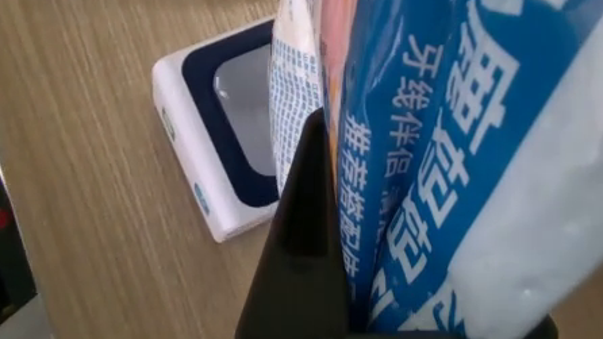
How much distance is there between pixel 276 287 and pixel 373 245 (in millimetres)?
18

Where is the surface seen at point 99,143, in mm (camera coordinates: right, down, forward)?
(-113, -15, 253)

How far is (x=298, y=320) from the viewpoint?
0.072 m

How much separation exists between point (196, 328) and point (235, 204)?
85 mm

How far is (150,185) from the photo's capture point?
25.4 centimetres

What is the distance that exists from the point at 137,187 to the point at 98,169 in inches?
0.91

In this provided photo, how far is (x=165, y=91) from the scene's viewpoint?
21.5 centimetres

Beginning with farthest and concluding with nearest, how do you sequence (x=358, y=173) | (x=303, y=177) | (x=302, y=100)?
(x=302, y=100) → (x=303, y=177) → (x=358, y=173)

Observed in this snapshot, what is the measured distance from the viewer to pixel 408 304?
0.069 metres

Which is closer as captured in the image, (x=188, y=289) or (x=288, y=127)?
(x=288, y=127)

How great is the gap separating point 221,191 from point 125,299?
9.0 centimetres

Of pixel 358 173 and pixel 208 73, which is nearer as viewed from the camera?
pixel 358 173

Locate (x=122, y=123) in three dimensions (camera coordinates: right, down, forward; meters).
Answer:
(-0.102, -0.027, 0.258)

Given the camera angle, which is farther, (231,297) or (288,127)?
(231,297)

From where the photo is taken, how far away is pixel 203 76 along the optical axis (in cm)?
21.3

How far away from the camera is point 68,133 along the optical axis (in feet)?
0.824

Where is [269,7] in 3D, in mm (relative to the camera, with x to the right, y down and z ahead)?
(-21, -108, 289)

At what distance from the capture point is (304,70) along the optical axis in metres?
0.117

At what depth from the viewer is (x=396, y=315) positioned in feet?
0.239

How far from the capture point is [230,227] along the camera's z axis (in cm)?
20.4

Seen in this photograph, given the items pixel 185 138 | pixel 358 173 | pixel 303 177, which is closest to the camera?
pixel 358 173

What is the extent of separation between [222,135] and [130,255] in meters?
0.091

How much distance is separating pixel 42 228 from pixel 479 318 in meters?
0.241
